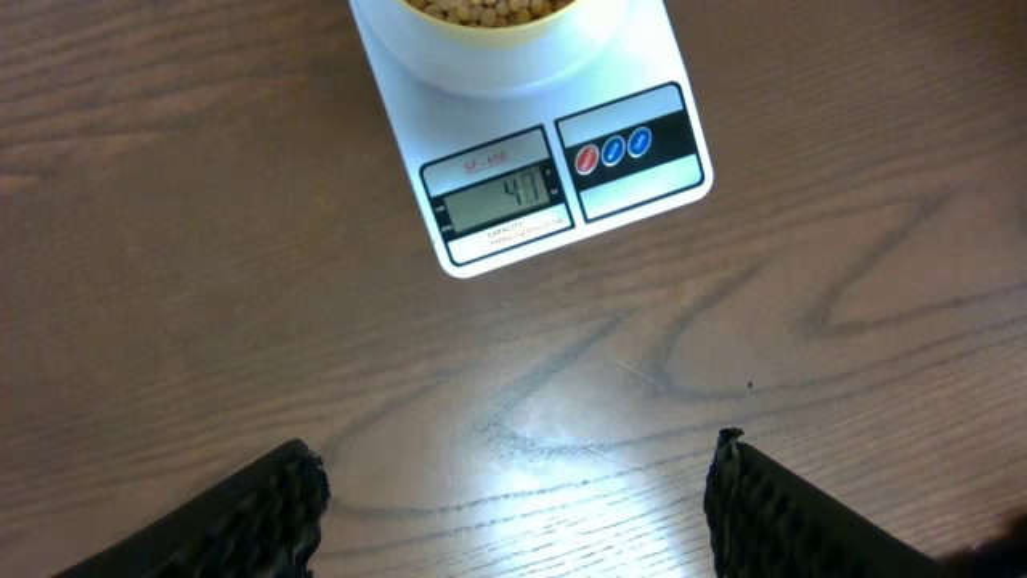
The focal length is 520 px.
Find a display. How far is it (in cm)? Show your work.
Position in the image: (507, 195)
Opposite edges: (450, 214), (545, 184)
Apparent span = √((545 - 450)² + (214 - 184)²) = 100 px
True span ≈ 5.1 cm
Depth = focal length · true span / apparent span = 520 · 5.1 / 100 = 26.5 cm
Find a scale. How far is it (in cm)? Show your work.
Position in the image: (543, 166)
Opposite edges: (398, 143), (677, 50)
Apparent span = √((677 - 398)² + (143 - 50)²) = 294 px
True span ≈ 14.9 cm
Depth = focal length · true span / apparent span = 520 · 14.9 / 294 = 26.4 cm
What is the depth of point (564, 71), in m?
0.253
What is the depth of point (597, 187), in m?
0.270
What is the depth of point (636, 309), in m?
0.290
